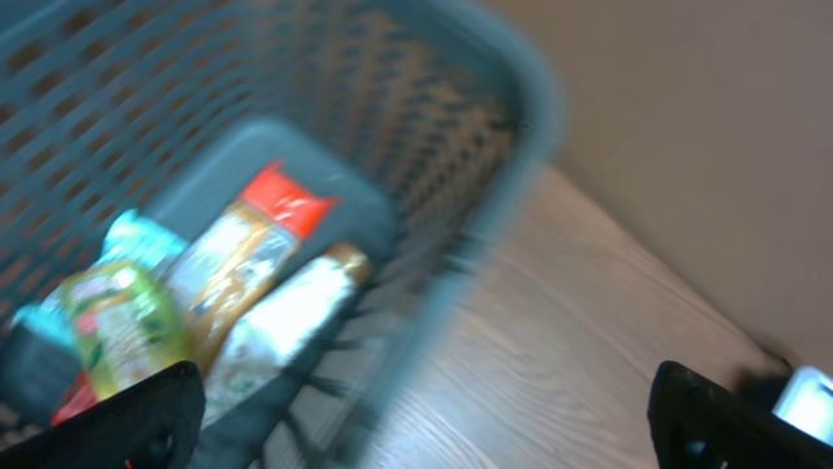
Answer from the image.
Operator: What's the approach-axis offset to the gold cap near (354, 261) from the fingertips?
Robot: The approach-axis offset between the TCP and the gold cap near (354, 261) is 11.9 inches.
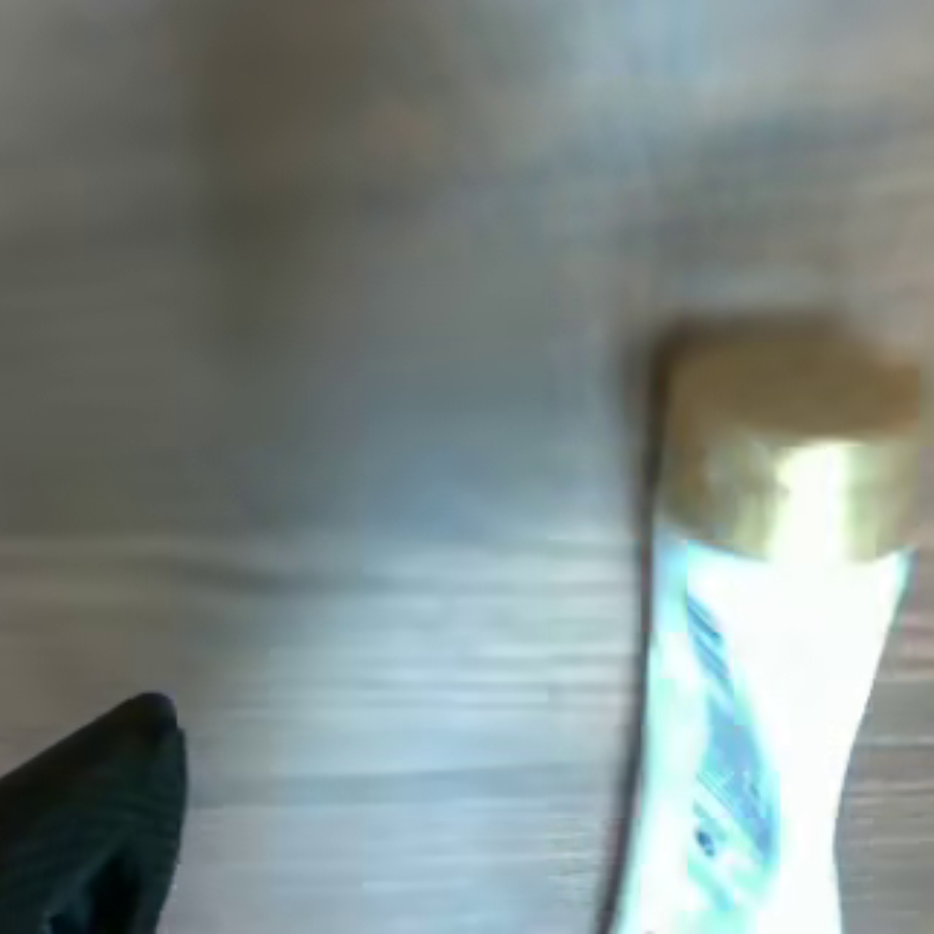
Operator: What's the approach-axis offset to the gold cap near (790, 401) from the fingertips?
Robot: The approach-axis offset between the TCP and the gold cap near (790, 401) is 3.2 inches.
